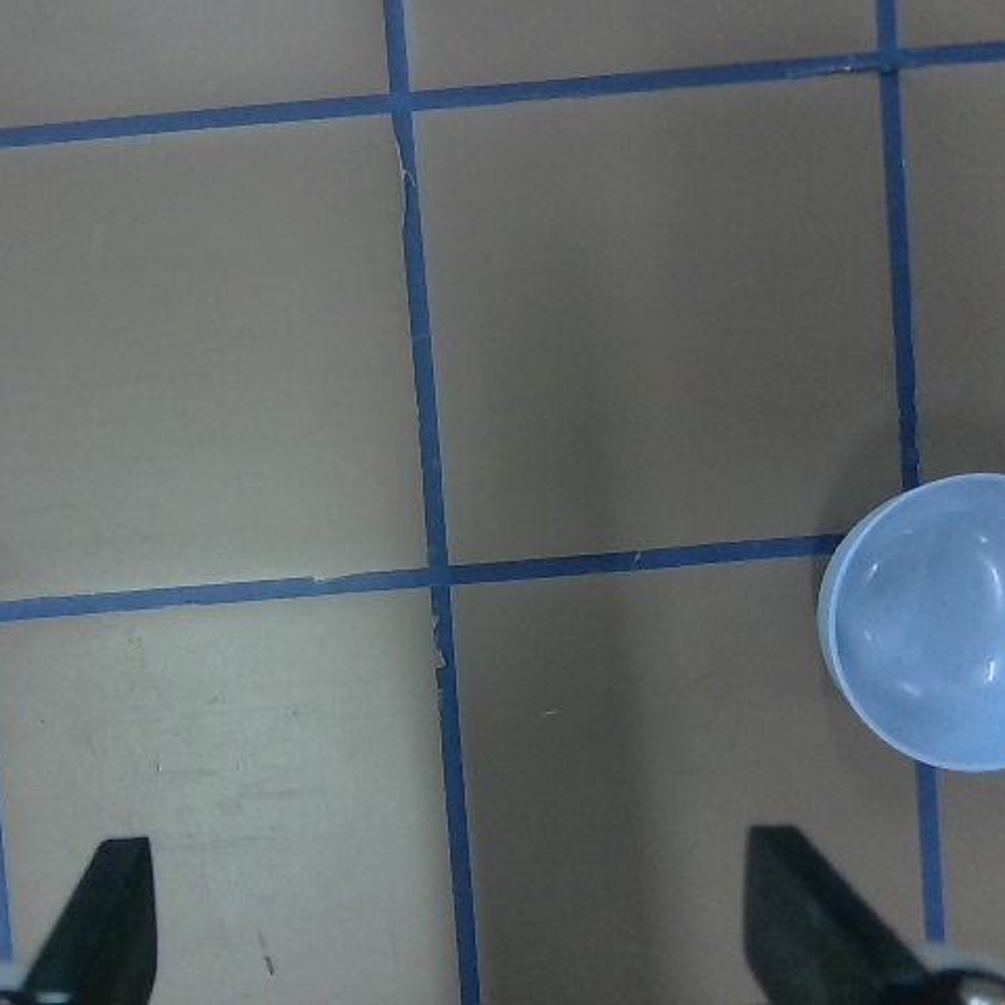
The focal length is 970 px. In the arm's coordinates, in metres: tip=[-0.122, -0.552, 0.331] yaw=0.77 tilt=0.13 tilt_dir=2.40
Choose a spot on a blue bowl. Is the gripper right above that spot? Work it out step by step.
Blue bowl: at (928, 587)
Spot straight below the gripper: (404, 627)
Error right in the picture ≈ 0.261 m
Error up in the picture ≈ 0.017 m
Picture right, in the arm's axes = (cos(yaw), sin(yaw)) = (cos(0.77), sin(0.77)) = (0.718, 0.696)
Picture up, in the arm's axes = (-sin(yaw), cos(yaw)) = (-0.696, 0.718)
Move = error right × picture right + error up × picture up = 0.261 × (0.718, 0.696) + 0.017 × (-0.696, 0.718) = (0.176, 0.194) m
Goal = tip + move = (-0.122, -0.552) + (0.176, 0.194) = (0.054, -0.358) m
Distance to move = √(0.176² + 0.194²) = 0.262 m
Lined up (within 0.02 m)? 0.262 ≥ 0.02, so no
